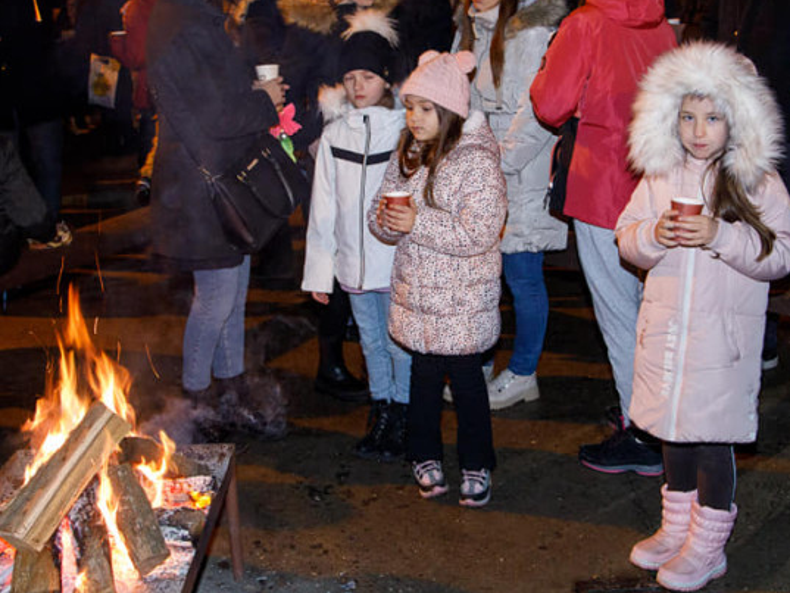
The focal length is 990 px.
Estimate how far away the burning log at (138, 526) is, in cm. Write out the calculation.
Opposite edges: (111, 464), (156, 568)
Physical size ≈ 37.3 cm
Apparent size = √((156 − 111)² + (568 − 464)²) = 113 px
Depth = focal length × physical size ÷ apparent size = 990 × 37.3 ÷ 113 = 326.8 cm
